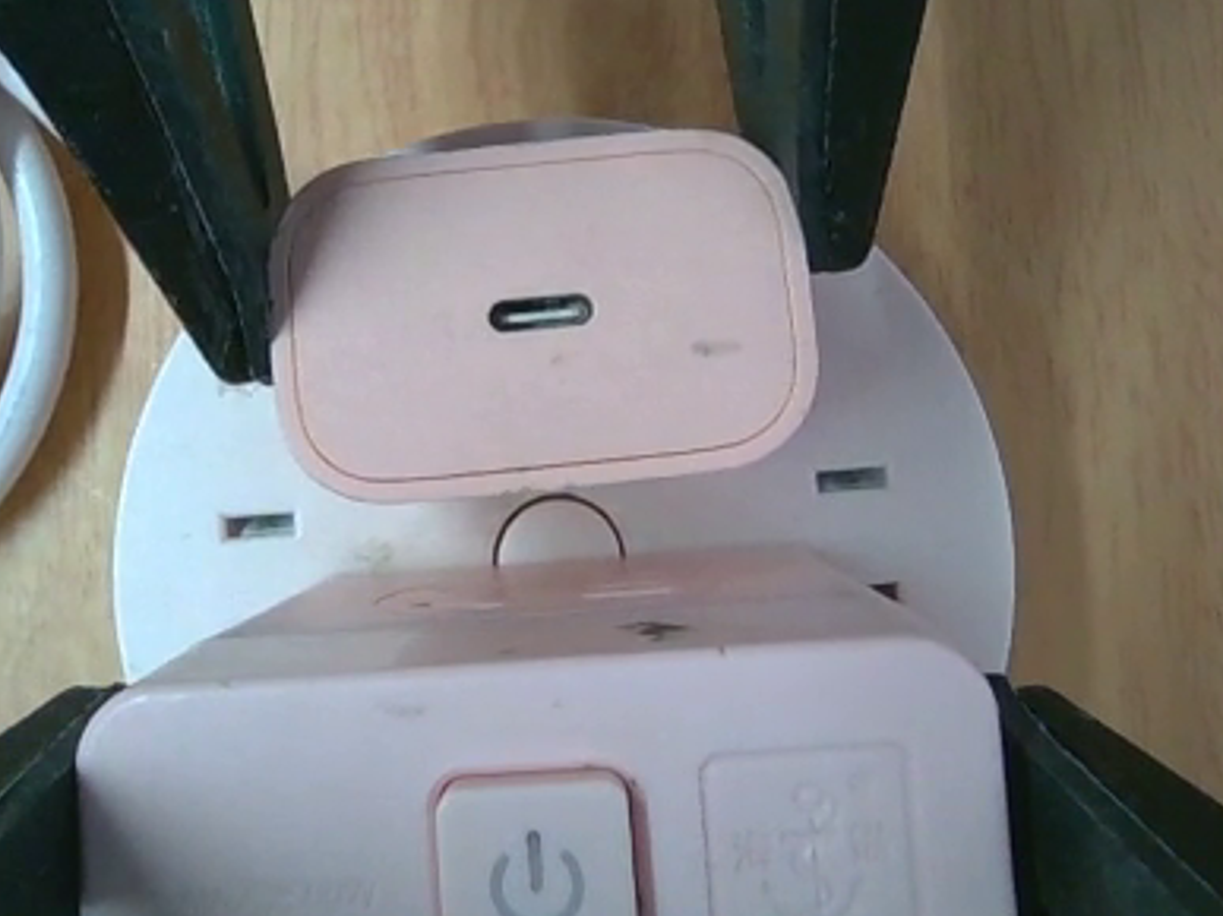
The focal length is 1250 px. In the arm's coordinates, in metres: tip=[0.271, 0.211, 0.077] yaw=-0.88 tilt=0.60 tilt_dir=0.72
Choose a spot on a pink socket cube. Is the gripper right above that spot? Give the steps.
Pink socket cube: at (589, 832)
Where the gripper would land: (555, 756)
Gap right in the picture: about 0.002 m
Gap up in the picture: about -0.001 m
Picture right, in the arm's axes = (cos(yaw), sin(yaw)) = (cos(-0.88), sin(-0.88)) = (0.637, -0.771)
Picture up, in the arm's axes = (-sin(yaw), cos(yaw)) = (0.771, 0.637)
Move = gap right * picture right + gap up * picture up = 0.002 * (0.637, -0.771) + (-0.001) * (0.771, 0.637) = (0.001, -0.002) m
Goal = tip + move = (0.271, 0.211) + (0.001, -0.002) = (0.272, 0.209) m
Length of the move = sqrt(0.001^2 + (-0.002)^2) = 0.002 m
Lined up (within 0.02 m)? 0.002 < 0.02, so yes
